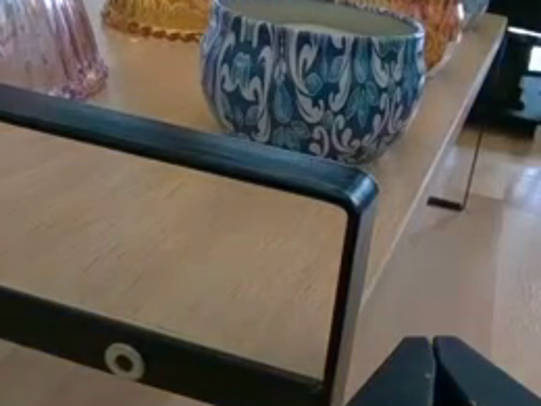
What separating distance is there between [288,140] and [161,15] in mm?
142

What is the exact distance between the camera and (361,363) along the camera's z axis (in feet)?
1.091

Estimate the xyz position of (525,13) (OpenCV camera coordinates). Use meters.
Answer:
(0.240, -0.179, 0.619)

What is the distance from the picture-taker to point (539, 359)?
346mm

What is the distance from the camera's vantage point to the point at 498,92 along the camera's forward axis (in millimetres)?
689

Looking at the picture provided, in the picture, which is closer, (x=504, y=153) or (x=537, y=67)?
(x=504, y=153)

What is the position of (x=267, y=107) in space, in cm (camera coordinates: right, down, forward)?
(0.0, -2.3, 16.7)

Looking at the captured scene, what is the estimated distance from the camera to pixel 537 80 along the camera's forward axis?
2.337ft

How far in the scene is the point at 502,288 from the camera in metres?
0.408

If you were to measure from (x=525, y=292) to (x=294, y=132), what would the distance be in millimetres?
293

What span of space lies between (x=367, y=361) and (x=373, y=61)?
209 mm

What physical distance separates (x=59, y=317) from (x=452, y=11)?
0.674 ft

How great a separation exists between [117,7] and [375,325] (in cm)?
20.2

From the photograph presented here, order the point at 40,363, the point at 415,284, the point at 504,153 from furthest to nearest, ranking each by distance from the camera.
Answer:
the point at 504,153
the point at 415,284
the point at 40,363

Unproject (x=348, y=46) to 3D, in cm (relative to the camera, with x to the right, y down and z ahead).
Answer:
(1.9, -3.6, 16.0)

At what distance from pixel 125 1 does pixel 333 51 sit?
6.32 inches

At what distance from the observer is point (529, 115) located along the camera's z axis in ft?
2.194

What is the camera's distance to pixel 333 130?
166 millimetres

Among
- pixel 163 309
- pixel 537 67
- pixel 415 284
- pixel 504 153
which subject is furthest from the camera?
pixel 537 67

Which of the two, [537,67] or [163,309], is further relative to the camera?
[537,67]

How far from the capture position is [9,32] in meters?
0.199

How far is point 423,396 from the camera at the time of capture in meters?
0.077
